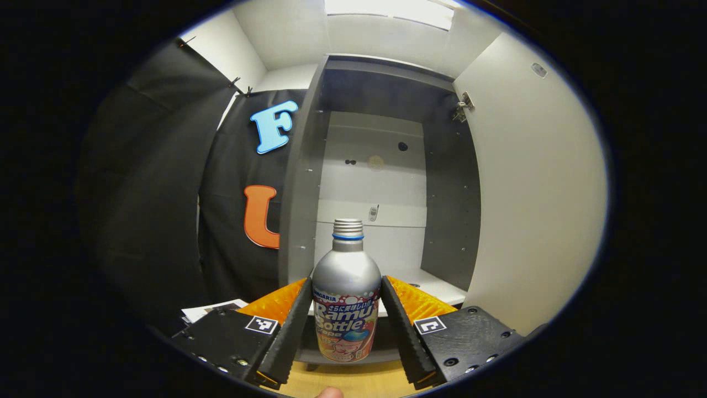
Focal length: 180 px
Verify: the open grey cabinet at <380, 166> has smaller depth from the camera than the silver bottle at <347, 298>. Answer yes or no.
No.
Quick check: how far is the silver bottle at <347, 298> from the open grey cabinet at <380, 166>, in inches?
19.2 in.
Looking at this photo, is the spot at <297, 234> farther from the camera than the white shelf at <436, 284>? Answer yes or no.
No.
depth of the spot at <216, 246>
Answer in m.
0.610 m.
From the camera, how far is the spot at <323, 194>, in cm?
50.1 cm.
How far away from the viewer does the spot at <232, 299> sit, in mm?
597 mm.
